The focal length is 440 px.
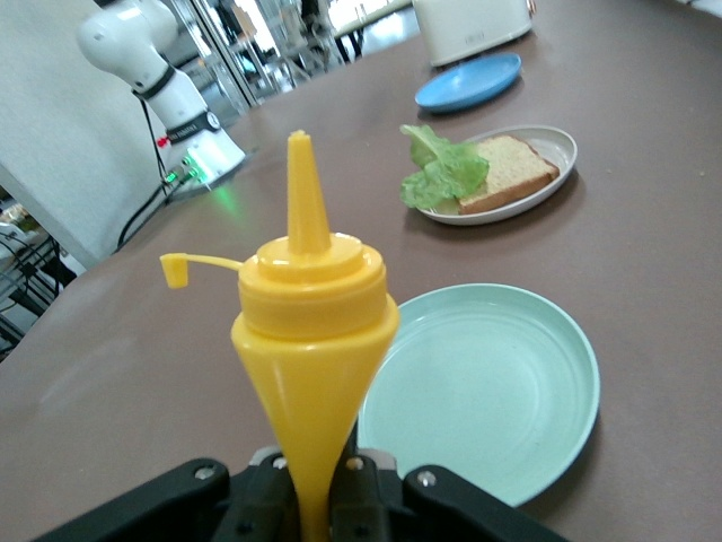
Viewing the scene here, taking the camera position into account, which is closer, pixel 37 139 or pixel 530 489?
pixel 530 489

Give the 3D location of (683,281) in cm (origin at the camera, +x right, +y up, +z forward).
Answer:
(24.4, -0.7, 33.0)

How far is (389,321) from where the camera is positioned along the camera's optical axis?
4.32 inches

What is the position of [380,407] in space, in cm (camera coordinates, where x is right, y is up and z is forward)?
(1.3, -10.6, 34.4)

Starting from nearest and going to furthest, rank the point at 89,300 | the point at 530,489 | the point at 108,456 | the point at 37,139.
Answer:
the point at 530,489 → the point at 108,456 → the point at 89,300 → the point at 37,139

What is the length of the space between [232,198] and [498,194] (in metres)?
0.609

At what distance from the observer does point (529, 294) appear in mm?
346

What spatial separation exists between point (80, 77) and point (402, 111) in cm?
91.5

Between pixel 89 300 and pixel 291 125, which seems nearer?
pixel 89 300

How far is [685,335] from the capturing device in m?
0.298

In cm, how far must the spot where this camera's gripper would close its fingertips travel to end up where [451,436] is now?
16.5

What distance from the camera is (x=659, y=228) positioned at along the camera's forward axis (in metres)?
0.381

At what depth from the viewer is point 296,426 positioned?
0.104 m

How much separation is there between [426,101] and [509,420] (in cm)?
68.0

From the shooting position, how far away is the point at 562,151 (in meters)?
0.505

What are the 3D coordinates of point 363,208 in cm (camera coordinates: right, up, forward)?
(0.0, 9.4, 63.9)

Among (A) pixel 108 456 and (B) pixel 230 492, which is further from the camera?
(A) pixel 108 456

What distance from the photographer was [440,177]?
0.524 metres

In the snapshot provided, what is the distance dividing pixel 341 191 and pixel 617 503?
57.3cm

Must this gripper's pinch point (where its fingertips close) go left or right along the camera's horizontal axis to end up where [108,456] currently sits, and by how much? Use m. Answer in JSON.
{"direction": "left", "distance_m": 0.250}

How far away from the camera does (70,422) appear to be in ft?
1.698

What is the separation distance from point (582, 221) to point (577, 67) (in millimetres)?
433

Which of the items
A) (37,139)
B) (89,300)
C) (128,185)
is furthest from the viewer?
(128,185)

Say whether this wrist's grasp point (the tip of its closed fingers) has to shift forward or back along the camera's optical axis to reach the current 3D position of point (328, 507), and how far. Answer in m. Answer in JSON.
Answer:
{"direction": "back", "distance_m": 0.059}

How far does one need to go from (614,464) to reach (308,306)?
24.7cm

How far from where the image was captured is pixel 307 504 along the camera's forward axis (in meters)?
0.114

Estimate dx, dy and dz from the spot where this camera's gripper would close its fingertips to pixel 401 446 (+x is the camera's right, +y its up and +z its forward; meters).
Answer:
(0.037, -0.064, 0.147)
